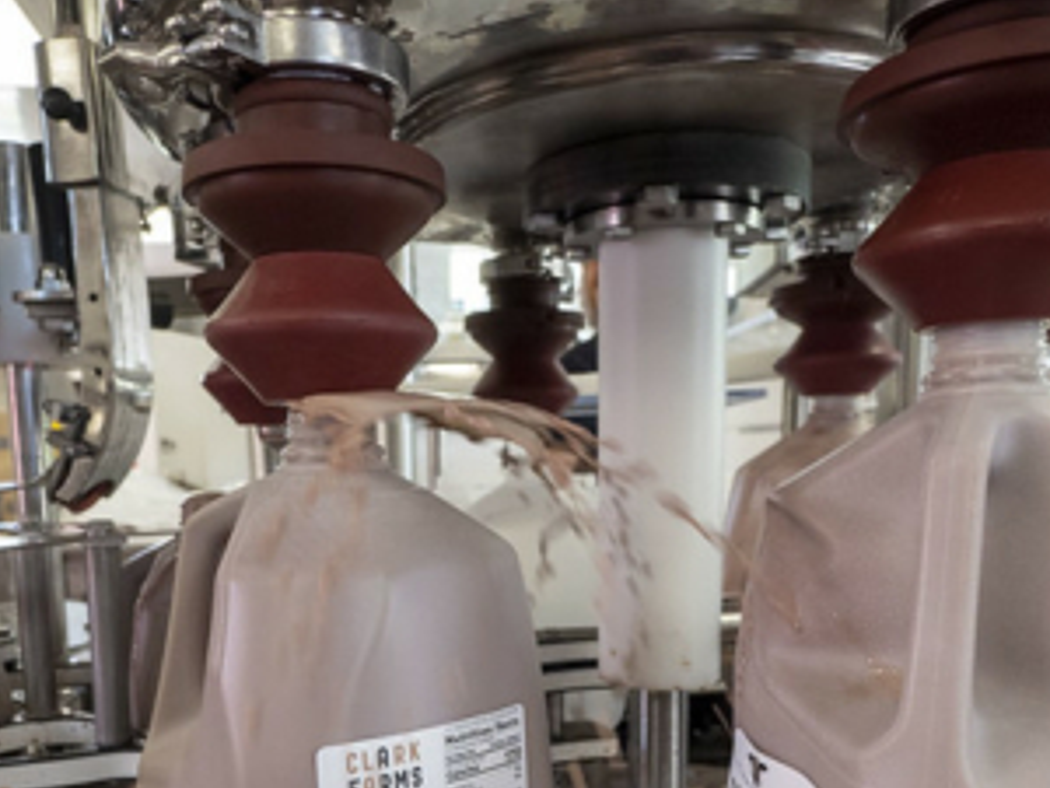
what is distance of the white plastic tube at (663, 457) to the camera
(in inches) Tell me briefly.
21.0 inches.
what is distance of the spot at pixel (1013, 33) to the camera
(in inches) Tell me briefly.
12.4 inches.
what is distance of the maroon rubber bellows at (1013, 155) to the camera
(in inches) Tell me briefly.
12.9 inches.
what is distance of the spot at pixel (561, 54) to the camera
(in inches) Tell me briefly.
18.5 inches.
what is distance of the spot at pixel (533, 61) to the camera
(in inches) Tell me briefly.
18.8 inches.
what is distance of the spot at pixel (264, 747) to the camera
(in inches) Tell me briefly.
14.6 inches.
Estimate, in the real 3D scene, the distance from the white plastic tube at (663, 457) to the maroon rubber bellows at (1013, 155). (in inches) Tell me briefly.
Roughly 9.1 inches.
